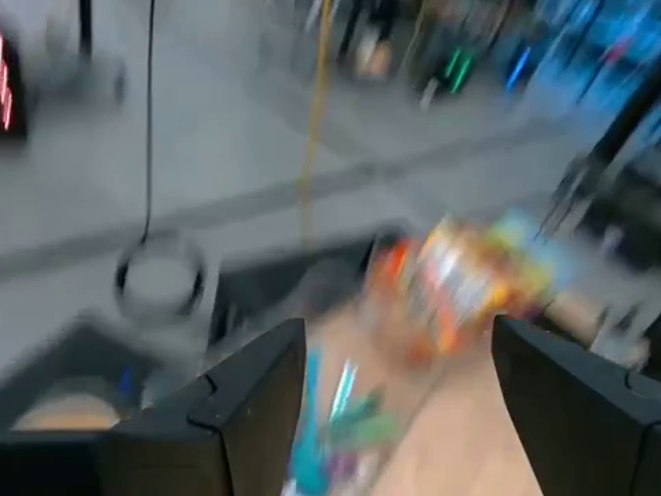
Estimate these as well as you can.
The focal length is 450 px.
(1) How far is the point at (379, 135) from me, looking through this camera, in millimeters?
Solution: 3289mm.
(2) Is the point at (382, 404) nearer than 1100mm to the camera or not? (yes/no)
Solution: Yes.
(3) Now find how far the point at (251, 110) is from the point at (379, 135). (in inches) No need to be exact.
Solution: 37in.
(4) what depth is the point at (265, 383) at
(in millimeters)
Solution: 75mm.
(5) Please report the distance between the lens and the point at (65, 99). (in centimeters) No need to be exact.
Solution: 243cm.
